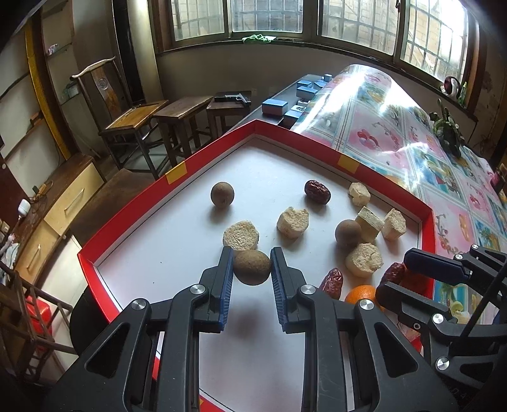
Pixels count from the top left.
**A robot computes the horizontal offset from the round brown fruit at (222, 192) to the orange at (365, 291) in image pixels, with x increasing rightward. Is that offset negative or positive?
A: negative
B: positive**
B

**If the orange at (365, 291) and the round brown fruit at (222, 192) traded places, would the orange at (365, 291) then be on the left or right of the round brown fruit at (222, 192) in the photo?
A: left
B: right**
A

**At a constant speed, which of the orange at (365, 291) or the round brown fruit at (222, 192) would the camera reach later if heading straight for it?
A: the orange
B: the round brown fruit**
B

